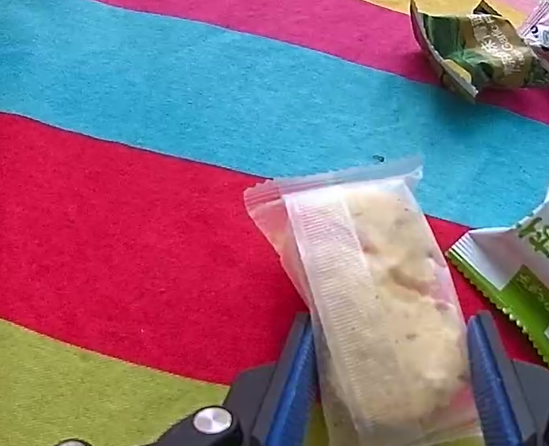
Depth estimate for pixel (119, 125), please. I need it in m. Pixel (119, 125) sits about 0.165 m away.
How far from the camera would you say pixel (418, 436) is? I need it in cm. 10.6 cm or so.
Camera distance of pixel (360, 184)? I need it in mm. It's roughly 129 mm from the lens.
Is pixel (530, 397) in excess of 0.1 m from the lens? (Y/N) N
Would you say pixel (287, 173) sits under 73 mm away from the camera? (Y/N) N
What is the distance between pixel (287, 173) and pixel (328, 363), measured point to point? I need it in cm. I get 7.1 cm.
